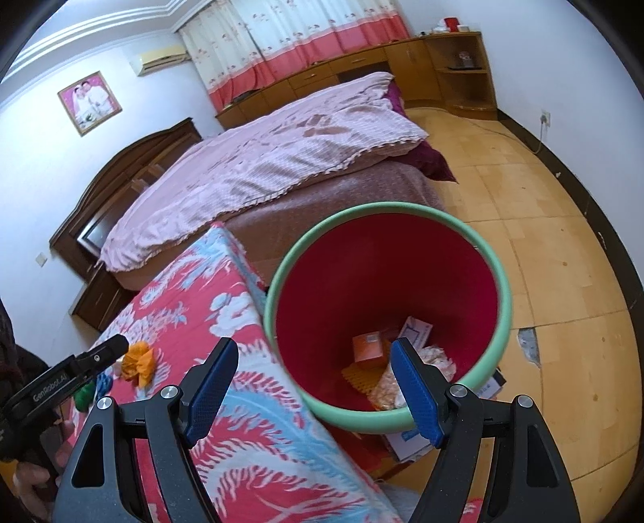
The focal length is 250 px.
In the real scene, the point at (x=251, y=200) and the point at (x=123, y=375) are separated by two feet, point to point.
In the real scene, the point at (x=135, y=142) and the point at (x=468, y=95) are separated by ten feet, point to point.
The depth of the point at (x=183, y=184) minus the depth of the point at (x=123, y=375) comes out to four feet.
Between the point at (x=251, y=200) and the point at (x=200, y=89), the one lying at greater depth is the point at (x=200, y=89).
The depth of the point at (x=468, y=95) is five feet.
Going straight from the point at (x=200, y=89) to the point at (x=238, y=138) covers six feet.
